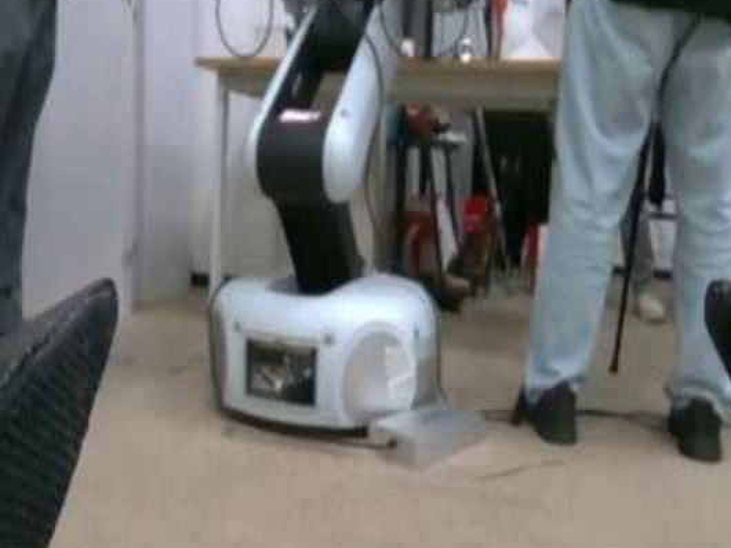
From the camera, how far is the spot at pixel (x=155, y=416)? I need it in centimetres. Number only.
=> 133.8
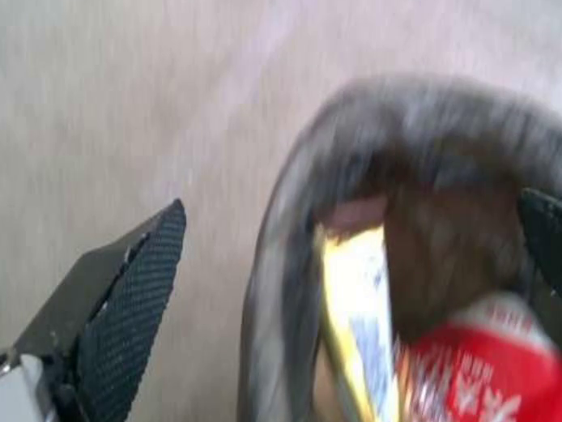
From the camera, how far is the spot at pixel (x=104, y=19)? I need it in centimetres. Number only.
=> 44.2
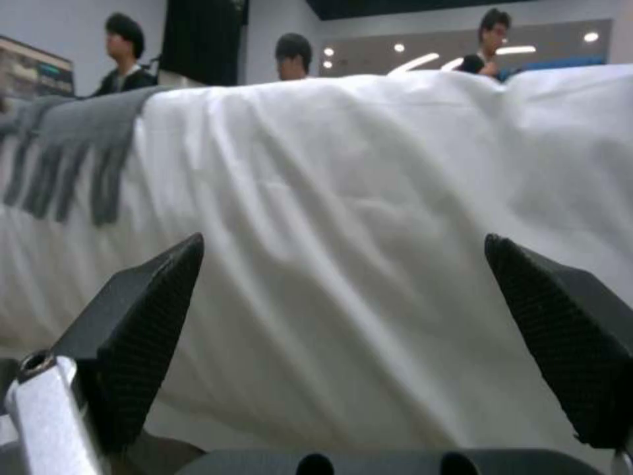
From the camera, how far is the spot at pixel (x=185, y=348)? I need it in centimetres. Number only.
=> 25.0
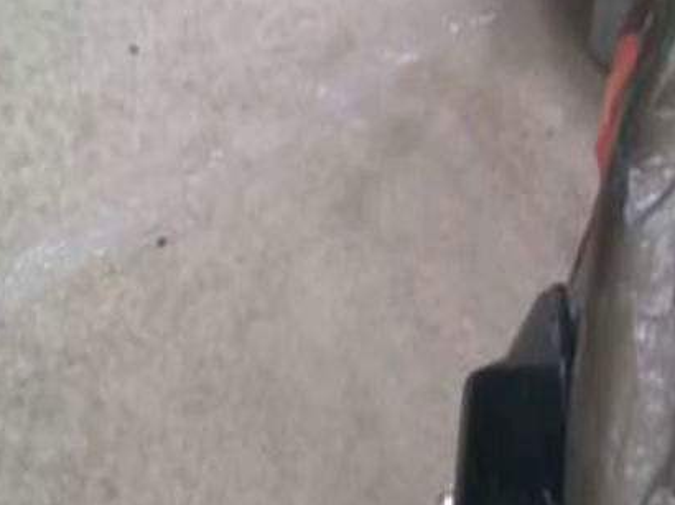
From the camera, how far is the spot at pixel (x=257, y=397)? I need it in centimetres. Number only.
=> 53.7
